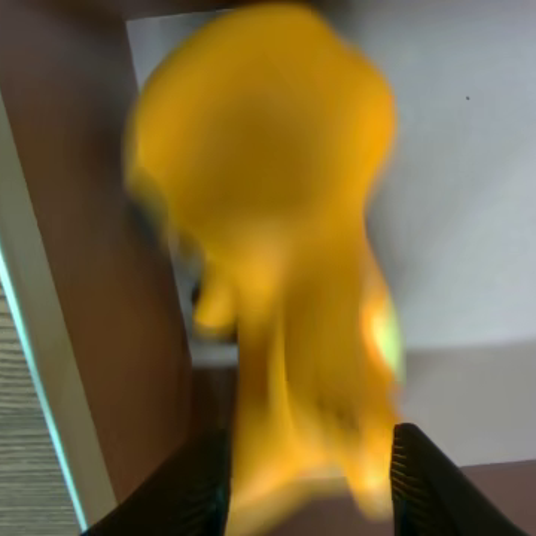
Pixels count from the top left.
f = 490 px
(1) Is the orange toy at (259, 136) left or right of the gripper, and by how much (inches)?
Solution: 0.4 inches left
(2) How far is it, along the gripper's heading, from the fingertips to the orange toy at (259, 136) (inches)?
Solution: 1.3 inches
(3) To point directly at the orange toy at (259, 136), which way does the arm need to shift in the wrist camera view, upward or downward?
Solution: up
